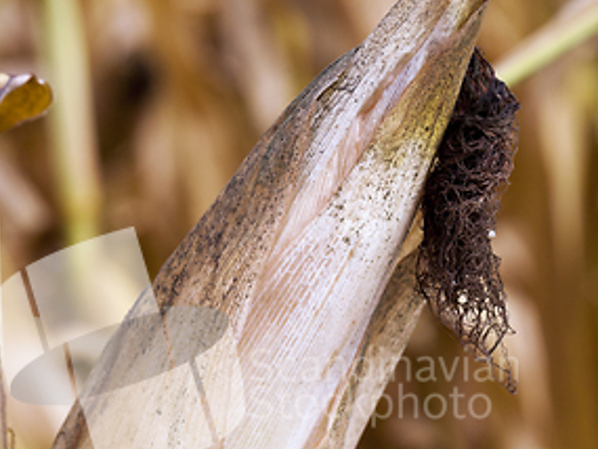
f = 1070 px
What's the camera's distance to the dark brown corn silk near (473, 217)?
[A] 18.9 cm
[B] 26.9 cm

[B]

